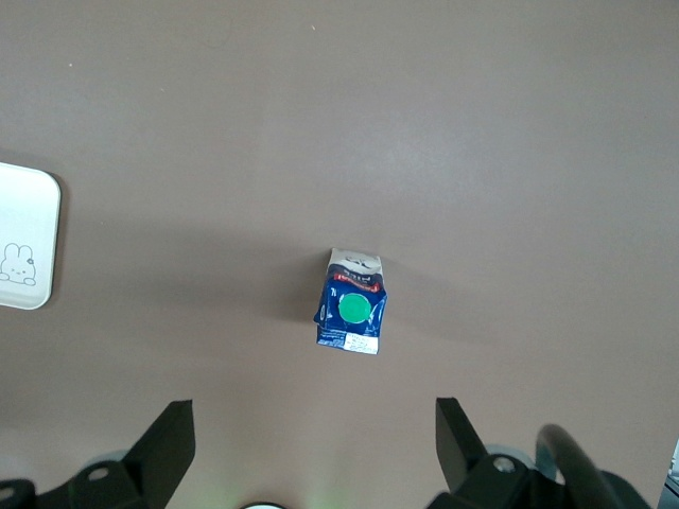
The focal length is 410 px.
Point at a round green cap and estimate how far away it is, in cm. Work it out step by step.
Position in the image: (354, 306)
Opposite edges: (338, 308), (370, 308)
Span in the image = 370 - 338 = 32 px
Actual span ≈ 3.4 cm
Distance = focal length * actual span / span in the image = 410 * 3.4 / 32 = 43.6 cm
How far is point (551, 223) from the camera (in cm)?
63.2
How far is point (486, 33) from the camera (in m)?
0.588
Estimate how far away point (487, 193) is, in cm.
62.4
